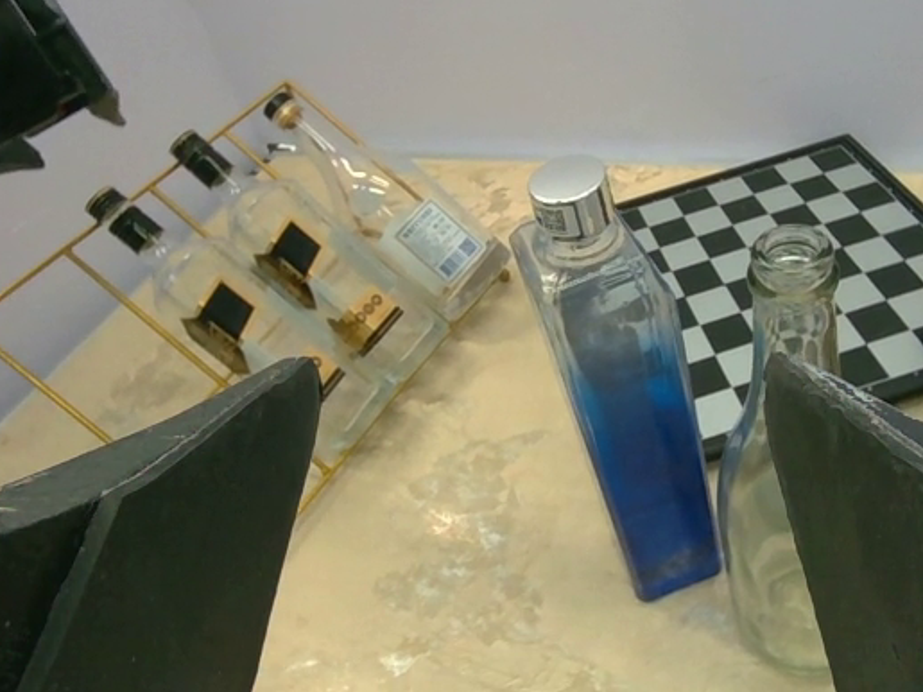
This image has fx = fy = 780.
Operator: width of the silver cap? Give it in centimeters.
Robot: 3.2
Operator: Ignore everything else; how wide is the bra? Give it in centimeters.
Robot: Not in the image
